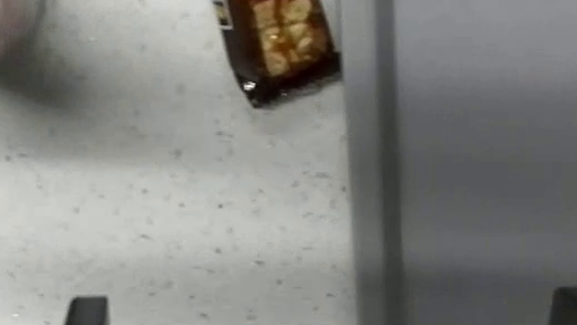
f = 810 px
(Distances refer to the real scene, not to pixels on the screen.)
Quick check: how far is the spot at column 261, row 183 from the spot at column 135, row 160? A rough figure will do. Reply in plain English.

roughly 2 inches

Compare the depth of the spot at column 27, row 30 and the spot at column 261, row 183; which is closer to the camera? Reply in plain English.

It looks like the spot at column 27, row 30 is nearer.

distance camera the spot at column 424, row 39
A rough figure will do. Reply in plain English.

Looks like 12 inches.

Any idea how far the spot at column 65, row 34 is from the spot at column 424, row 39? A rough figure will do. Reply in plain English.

My estimate is 5 inches.

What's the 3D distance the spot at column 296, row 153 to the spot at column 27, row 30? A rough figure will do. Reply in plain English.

About 4 inches.

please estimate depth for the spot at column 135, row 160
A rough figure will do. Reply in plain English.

Depth: 12 inches.

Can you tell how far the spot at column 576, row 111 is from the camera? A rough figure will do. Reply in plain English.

Depth: 12 inches.

